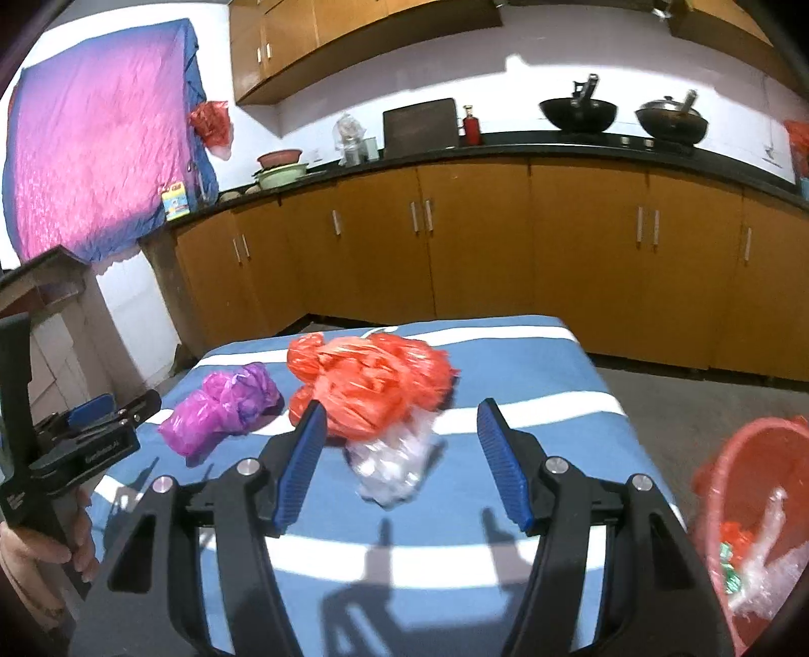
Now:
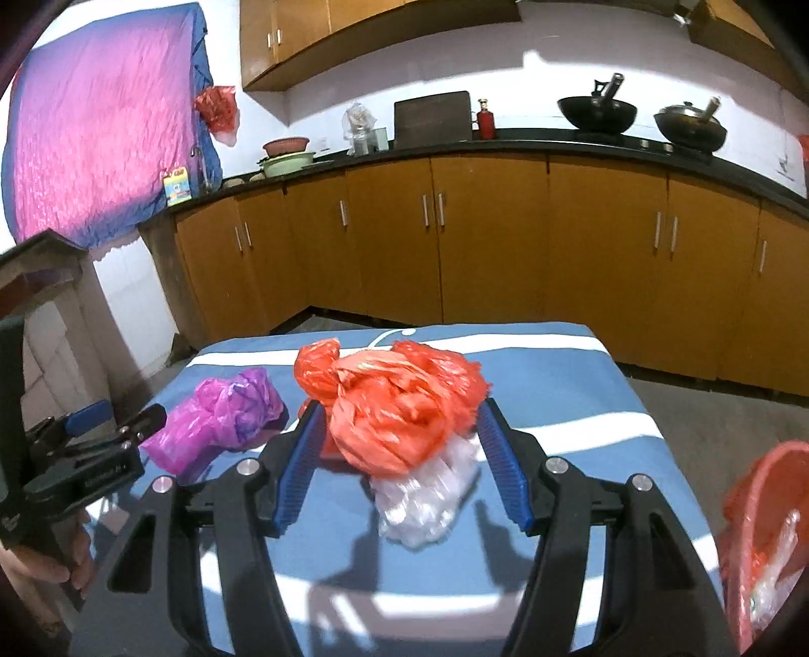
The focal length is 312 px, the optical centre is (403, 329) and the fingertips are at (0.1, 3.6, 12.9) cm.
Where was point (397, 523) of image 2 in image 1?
[366, 477]
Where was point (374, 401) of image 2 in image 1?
[346, 375]
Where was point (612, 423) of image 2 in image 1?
[572, 401]
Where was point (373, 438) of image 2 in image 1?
[344, 403]
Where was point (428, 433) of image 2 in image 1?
[387, 399]
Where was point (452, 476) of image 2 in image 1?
[416, 442]
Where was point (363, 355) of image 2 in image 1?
[338, 341]
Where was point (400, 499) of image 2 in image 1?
[368, 456]
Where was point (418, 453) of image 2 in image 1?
[380, 415]
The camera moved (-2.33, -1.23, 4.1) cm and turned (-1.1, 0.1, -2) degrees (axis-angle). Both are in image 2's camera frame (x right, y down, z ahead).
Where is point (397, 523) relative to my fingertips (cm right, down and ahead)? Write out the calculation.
Same point in image 1: (366, 477)
Lens distortion: too large to triangulate
Estimated depth ≈ 14.6 cm
Right of the camera ≈ -0.3 cm
Down from the camera ≈ 10.6 cm
Offset = (right, down, depth) - fingertips = (-0.3, 10.6, 14.6) - (0.1, 3.6, 12.9) = (-0.4, 7.0, 1.7) cm
Is that point where the fingertips would close? no
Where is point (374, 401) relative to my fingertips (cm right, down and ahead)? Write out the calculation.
Same point in image 1: (346, 375)
Lens distortion: small
With the camera's turn undone = (346, 375) rotated by (1.1, -0.1, 2) degrees = (344, 367)
Shift in y = 367 - 401 = -34 px
Pixels from centre = 367 - 329 = 38 px
Depth = (focal length × move down - pixels from centre × move ahead) / shift = (312 × (-1.23) - 38 × 4.1) / (-34) = (-383.76 - 155.8) / (-34) = -539.56 / (-34) = 15.9 cm
Right of the camera = (x - centre x) × depth / focal length = (374 - 403) × 15.9 / 312 = -1.5 cm
Down from the camera = (y - centre y) × depth / focal length = (401 - 329) × 15.9 / 312 = 3.7 cm
Offset = (right, down, depth) - fingertips = (-1.5, 3.7, 15.9) - (0.1, 3.6, 12.9) = (-1.6, 0.1, 3.0) cm
Is that point where the fingertips would close? no
